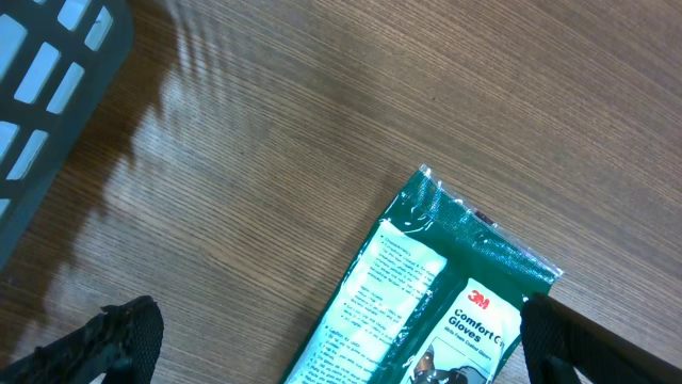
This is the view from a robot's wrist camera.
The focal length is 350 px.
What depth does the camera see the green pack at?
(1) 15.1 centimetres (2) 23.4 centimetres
2
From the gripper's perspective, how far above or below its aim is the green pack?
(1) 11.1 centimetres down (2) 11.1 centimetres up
1
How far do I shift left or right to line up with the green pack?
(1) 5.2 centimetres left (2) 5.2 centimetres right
2
